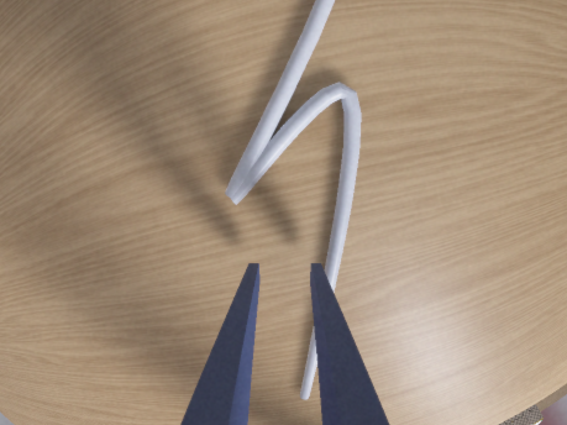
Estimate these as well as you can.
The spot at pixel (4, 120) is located 16 cm from the end effector's fingertips.
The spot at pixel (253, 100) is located 7 cm from the end effector's fingertips.
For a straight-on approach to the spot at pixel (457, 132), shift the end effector 7 cm right and 6 cm up.
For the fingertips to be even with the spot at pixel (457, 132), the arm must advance 1 cm.
